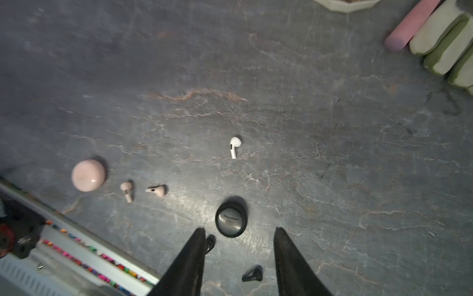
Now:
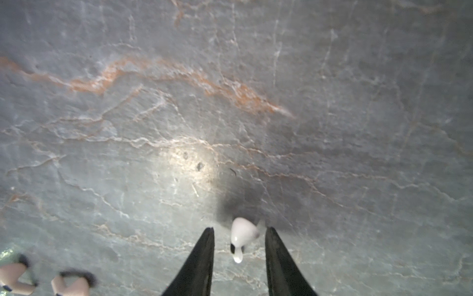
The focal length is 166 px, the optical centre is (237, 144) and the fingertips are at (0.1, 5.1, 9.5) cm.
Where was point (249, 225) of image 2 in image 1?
[237, 139]
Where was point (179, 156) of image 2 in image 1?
[210, 118]
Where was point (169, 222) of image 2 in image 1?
[205, 148]
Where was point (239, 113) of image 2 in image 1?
[231, 101]
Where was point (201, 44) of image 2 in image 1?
[219, 83]
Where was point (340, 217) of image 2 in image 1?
[270, 134]
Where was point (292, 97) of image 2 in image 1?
[246, 95]
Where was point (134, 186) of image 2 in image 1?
[193, 133]
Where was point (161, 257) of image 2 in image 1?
[201, 167]
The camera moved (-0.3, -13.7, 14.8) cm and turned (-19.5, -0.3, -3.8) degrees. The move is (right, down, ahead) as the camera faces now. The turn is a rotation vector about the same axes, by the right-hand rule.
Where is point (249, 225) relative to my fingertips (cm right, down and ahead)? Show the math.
Match in image 1: (237, 139)
Lens distortion: small
Without the rotation = (237, 139) rotated by (19.5, 0.3, 3.8) degrees = (240, 80)
Shift in y = 80 - 225 = -145 px
Pixels from centre = 80 - 144 = -64 px
Depth = (focal length * move down - pixels from centre * move ahead) / shift = (166 * (-13.7) - (-64) * 14.8) / (-145) = (-2274.2 - (-947.2)) / (-145) = -1327 / (-145) = 9.2 cm
Right of the camera ~ 0.7 cm
Down from the camera ~ 4.2 cm
From the fingertips = (right, down, depth) - fingertips = (0.7, 4.2, 9.2) - (0.1, 5.1, 9.5) = (0.6, -0.9, -0.3) cm
Is that point where the fingertips would close? yes
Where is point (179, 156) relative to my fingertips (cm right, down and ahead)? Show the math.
Match in image 1: (210, 118)
Lens distortion: small, but non-square pixels can throw off triangulation
Estimated depth ~ 9.6 cm
Right of the camera = (x - centre x) * depth / focal length = (179 - 237) * 9.6 / 166 = -3.4 cm
Down from the camera = (y - centre y) * depth / focal length = (156 - 144) * 9.6 / 166 = 0.7 cm
From the fingertips = (right, down, depth) - fingertips = (-3.4, 0.7, 9.6) - (0.1, 5.1, 9.5) = (-3.5, -4.4, 0.1) cm
Is that point where the fingertips would close? no
